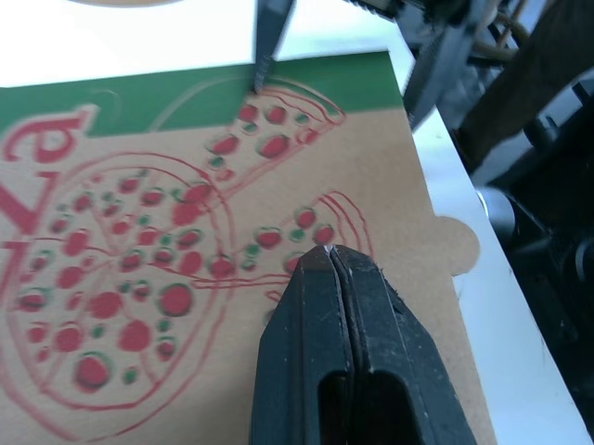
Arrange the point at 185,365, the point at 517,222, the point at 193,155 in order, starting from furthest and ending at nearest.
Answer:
the point at 517,222, the point at 193,155, the point at 185,365

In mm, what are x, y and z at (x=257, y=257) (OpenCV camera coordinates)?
(-13, 11, 113)

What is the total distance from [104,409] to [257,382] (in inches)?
2.35

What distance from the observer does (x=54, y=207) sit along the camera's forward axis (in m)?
0.132

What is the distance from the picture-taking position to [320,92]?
0.494 feet

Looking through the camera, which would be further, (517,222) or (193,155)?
(517,222)

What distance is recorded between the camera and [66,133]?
0.495 ft

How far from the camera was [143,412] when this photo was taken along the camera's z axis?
0.093 m

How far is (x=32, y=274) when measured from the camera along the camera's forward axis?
0.118m

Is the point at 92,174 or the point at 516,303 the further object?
the point at 516,303

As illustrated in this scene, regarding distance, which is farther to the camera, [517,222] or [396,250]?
[517,222]

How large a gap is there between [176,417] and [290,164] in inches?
3.31

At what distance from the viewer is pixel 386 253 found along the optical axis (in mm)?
111

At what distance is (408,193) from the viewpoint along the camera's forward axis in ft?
0.396

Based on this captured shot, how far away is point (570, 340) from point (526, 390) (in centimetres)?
17.0

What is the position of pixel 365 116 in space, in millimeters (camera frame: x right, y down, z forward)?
(26, -41, 146)

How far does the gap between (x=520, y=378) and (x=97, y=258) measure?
7.66 inches

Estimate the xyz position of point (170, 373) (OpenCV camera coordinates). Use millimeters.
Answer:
(-34, 40, 98)

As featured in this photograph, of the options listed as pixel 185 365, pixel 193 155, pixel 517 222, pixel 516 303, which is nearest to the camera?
pixel 185 365

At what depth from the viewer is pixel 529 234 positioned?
38.2 cm

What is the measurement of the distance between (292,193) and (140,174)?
59mm

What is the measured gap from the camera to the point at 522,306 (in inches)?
7.87

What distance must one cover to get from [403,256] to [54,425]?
10.5cm
